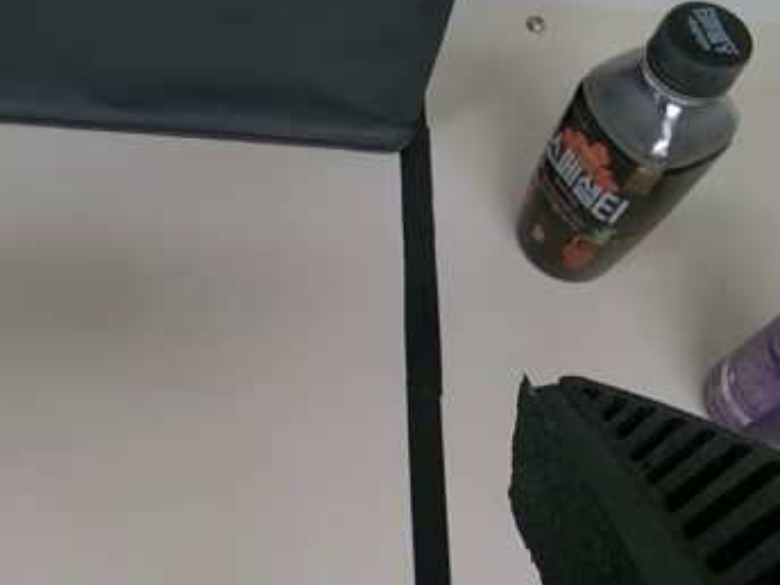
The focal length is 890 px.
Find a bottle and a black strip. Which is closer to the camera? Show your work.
Bottle: pixel (651, 116), depth ≈ 40.1 cm
Black strip: pixel (420, 259), depth ≈ 51.1 cm
Compare the depths: 40.1 < 51.1
Closer to the camera: bottle
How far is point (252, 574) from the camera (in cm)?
42.8
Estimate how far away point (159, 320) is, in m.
0.482
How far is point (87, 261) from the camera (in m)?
0.494
